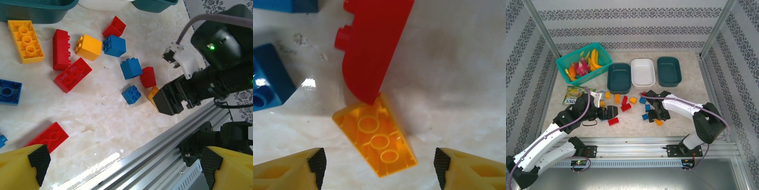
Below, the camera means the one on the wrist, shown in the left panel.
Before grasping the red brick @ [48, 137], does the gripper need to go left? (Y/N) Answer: Y.
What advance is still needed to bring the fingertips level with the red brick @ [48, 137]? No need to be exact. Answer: Around 4 in forward.
